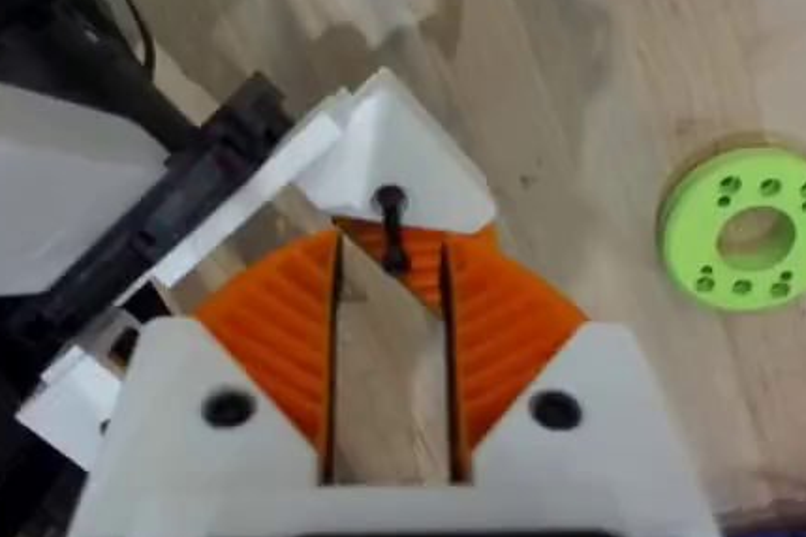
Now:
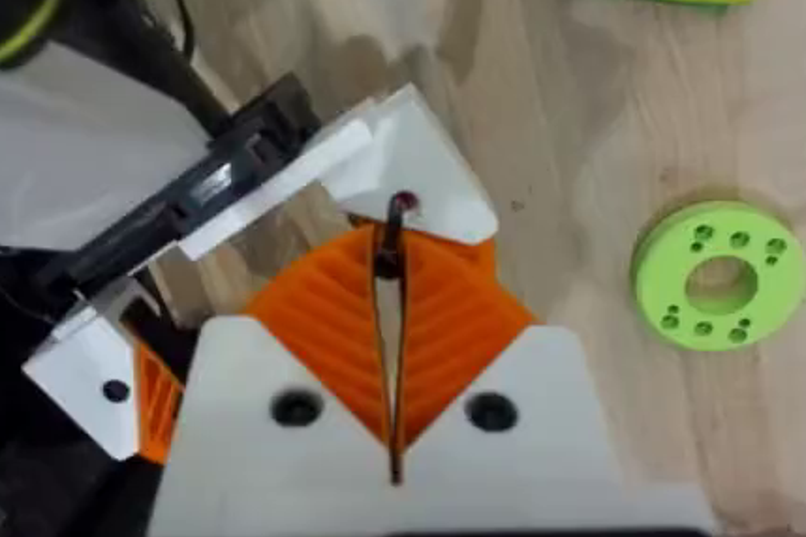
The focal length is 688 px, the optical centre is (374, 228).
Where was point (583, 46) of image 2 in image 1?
[575, 2]
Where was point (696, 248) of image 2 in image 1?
[724, 202]
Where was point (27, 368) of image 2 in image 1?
[20, 417]
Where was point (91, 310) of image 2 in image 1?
[77, 350]
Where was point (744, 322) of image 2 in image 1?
[786, 274]
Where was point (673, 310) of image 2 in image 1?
[707, 271]
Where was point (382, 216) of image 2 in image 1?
[370, 215]
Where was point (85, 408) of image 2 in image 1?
[86, 451]
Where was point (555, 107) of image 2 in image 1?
[553, 72]
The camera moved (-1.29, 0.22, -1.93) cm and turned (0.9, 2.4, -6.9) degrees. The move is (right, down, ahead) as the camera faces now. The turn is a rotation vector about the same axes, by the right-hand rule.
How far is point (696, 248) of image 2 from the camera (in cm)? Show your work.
In image 1: (724, 202)
Lens distortion: small
Corrected for the turn = (724, 202) rotated by (-0.9, -2.4, 6.9) degrees = (688, 253)
Shift in x = 688 - 696 = -8 px, too small to triangulate
Depth by eye ~ 37.9 cm
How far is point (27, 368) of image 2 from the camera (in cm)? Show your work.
In image 1: (20, 417)
Lens distortion: small
Corrected for the turn = (20, 417) rotated by (-0.9, -2.4, 6.9) degrees = (-40, 386)
Shift in x = -40 - 27 = -67 px
Pixels from centre = -40 - 374 = -414 px
Depth = (focal length * move right - pixels from centre * move ahead) / shift = (688 * (-1.29) - (-414) * (-1.93)) / (-67) = (-887.52 - 799.02) / (-67) = -1686.54 / (-67) = 25.2 cm
